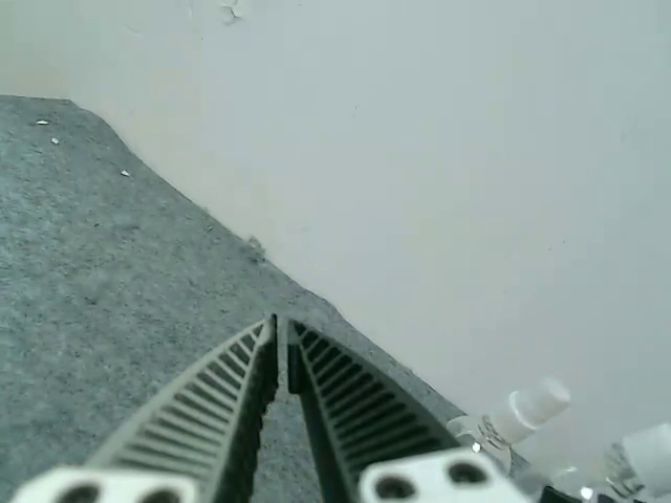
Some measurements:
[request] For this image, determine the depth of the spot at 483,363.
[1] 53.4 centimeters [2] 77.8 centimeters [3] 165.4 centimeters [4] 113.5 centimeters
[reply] [1] 53.4 centimeters
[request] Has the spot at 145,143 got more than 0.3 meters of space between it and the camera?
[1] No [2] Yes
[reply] [2] Yes
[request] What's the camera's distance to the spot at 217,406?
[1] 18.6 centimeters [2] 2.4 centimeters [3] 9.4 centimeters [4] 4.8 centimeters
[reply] [3] 9.4 centimeters
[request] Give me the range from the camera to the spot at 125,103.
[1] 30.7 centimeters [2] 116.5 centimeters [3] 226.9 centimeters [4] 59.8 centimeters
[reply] [4] 59.8 centimeters
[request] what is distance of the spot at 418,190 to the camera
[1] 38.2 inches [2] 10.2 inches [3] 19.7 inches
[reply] [3] 19.7 inches
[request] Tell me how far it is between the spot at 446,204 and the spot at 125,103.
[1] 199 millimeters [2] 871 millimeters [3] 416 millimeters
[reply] [3] 416 millimeters
